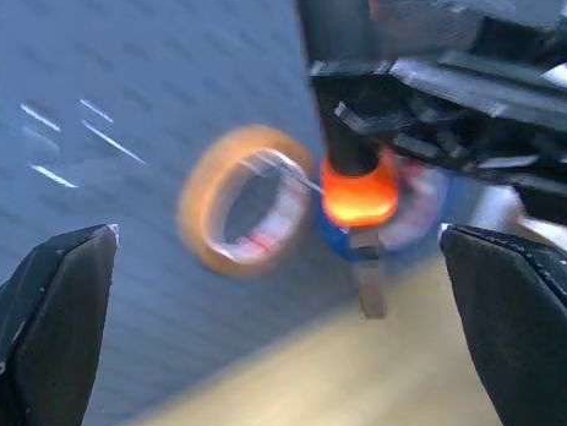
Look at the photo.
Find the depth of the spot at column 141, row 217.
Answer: 284 millimetres
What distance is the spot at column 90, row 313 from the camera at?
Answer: 86 millimetres
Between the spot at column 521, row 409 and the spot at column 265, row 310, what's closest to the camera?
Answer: the spot at column 521, row 409
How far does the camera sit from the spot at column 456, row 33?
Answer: 151 millimetres
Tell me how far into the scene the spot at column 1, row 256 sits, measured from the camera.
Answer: 237 millimetres
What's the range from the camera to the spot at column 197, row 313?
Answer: 371 millimetres
